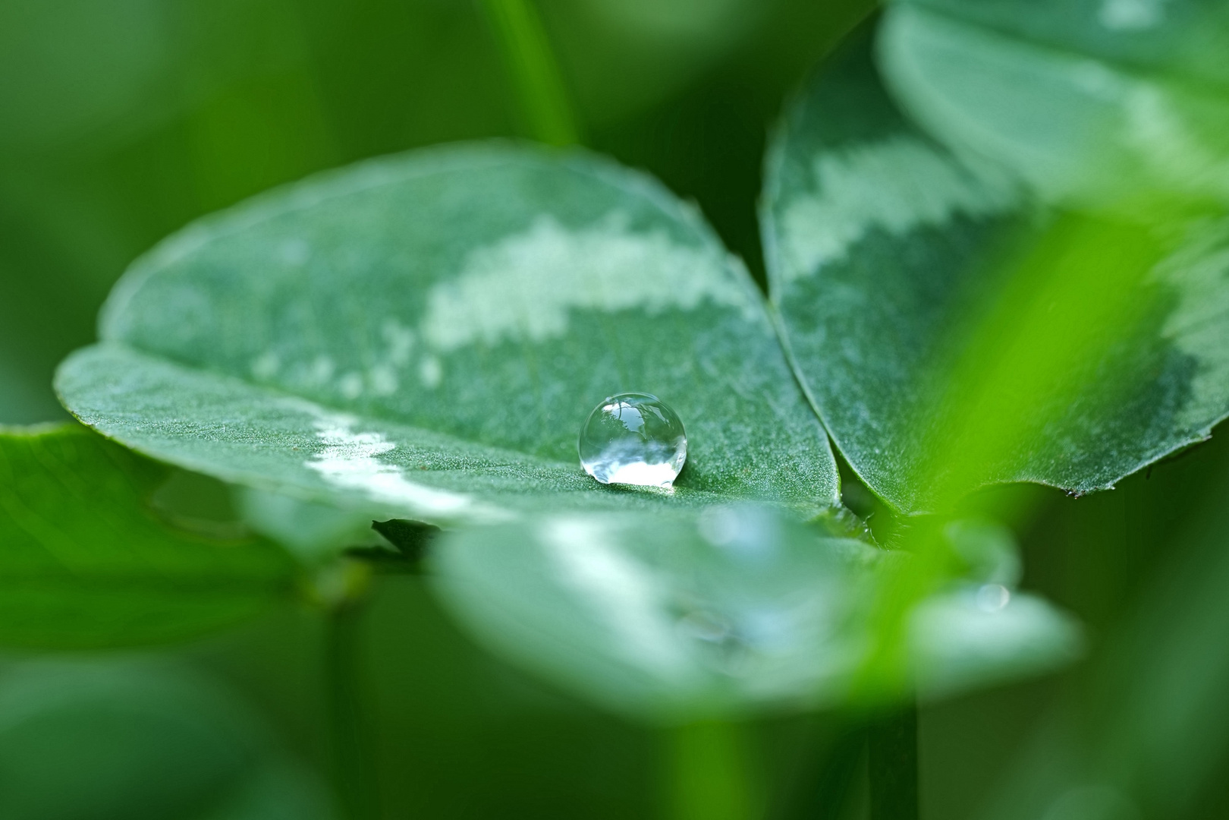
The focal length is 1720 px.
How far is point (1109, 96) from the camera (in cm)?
5.4
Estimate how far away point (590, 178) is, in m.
0.055
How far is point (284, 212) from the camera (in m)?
0.055
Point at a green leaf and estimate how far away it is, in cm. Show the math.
Position in the image: (450, 342)
Edge pixels: (75, 354), (776, 348)
Size in the image = √((776 − 75)² + (354 − 348)²) = 701 px
Actual size ≈ 2.0 cm
Depth = focal length × actual size / size in the image = 1720 × 2.0 / 701 = 4.9 cm
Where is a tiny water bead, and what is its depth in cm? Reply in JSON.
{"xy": [633, 442], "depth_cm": 4.3}
